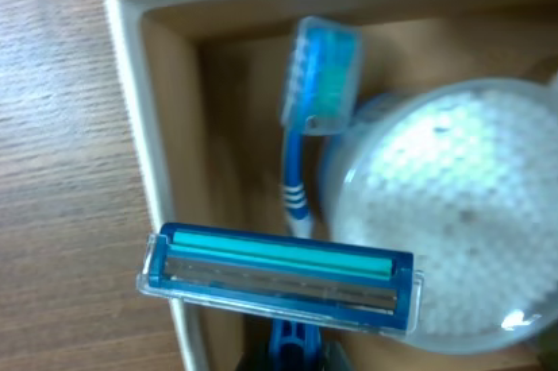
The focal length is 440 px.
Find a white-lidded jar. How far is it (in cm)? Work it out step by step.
Position in the image: (469, 181)
Opposite edges: (453, 85), (496, 349)
Apparent size = sqrt((496 - 453)^2 + (349 - 85)^2) = 267 px
Actual size ≈ 7.8 cm
Depth = focal length * actual size / apparent size = 440 * 7.8 / 267 = 12.9 cm
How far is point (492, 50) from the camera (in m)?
0.189
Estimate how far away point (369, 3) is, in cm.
13.2
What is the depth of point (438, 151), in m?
0.117
